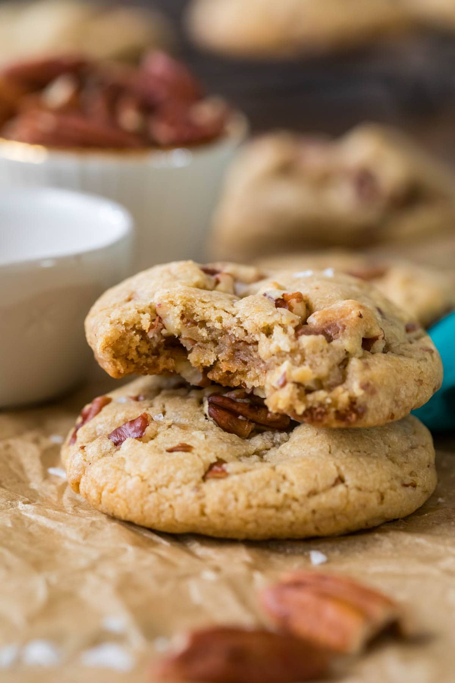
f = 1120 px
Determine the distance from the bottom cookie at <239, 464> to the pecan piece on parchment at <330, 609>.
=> They're about 4.0 cm apart.
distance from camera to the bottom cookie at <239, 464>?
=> Somewhere near 22.3 cm.
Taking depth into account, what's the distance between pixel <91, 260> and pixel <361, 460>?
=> About 9.2 cm.
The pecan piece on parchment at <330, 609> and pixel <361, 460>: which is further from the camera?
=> Pixel <361, 460> sits farther back.
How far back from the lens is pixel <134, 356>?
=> That's 24.0 cm.
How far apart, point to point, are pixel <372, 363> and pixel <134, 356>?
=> About 5.2 cm apart.
